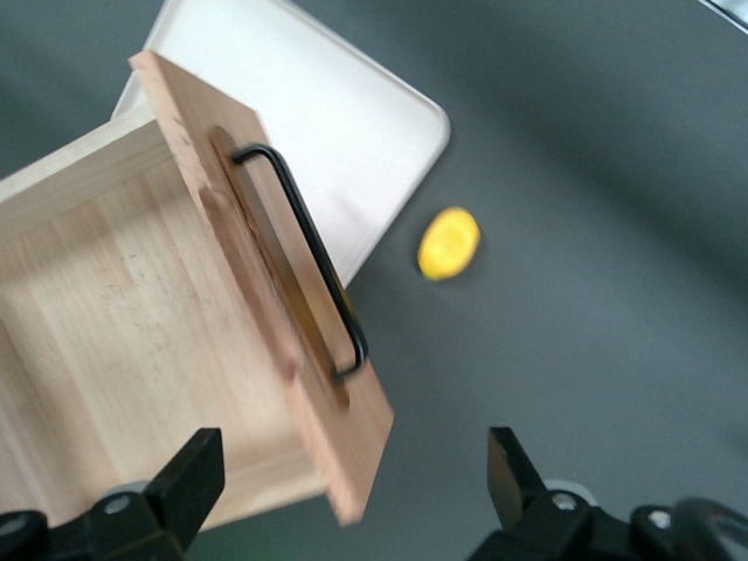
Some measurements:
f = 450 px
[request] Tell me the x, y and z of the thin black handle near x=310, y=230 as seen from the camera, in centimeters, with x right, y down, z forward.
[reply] (-3.9, -2.8, 25.2)
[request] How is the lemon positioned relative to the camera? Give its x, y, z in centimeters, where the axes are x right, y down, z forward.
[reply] (7.9, -4.6, 50.2)
